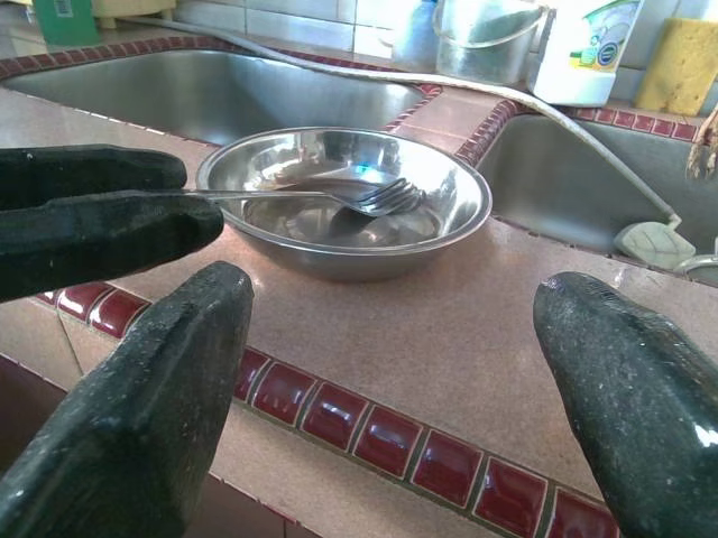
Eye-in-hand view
the point at (578, 44) z-depth: 46 cm
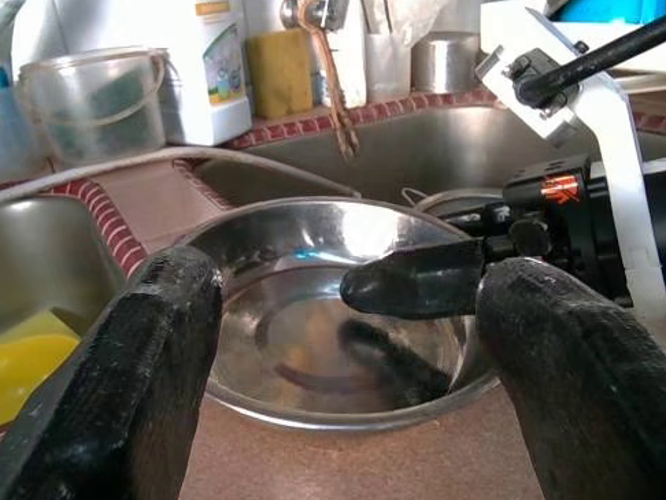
the point at (605, 200) z-depth: 18 cm
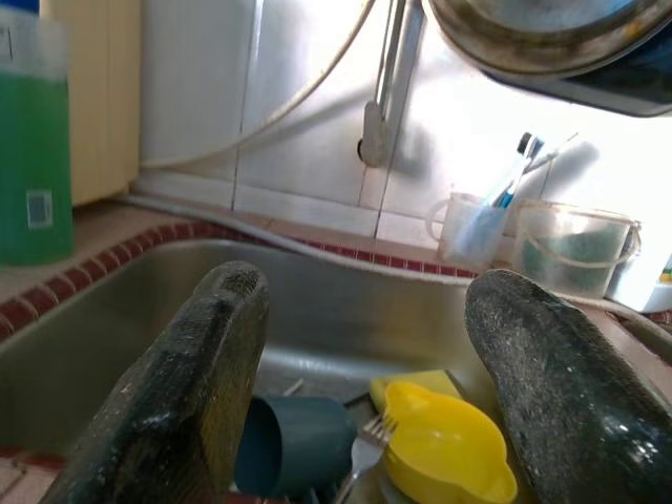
the point at (109, 92) z-depth: 42 cm
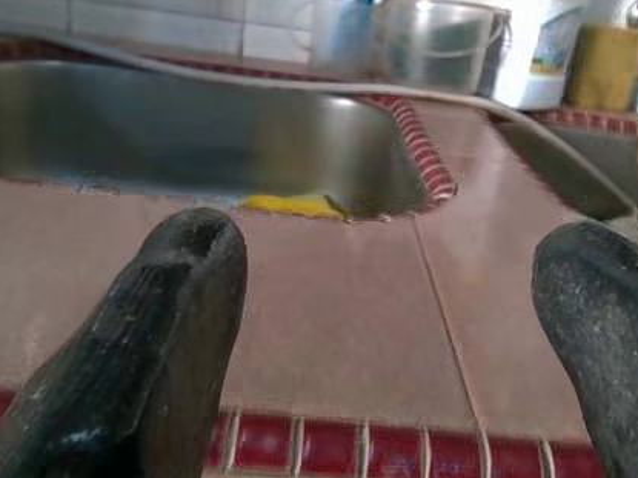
the point at (254, 472) z-depth: 19 cm
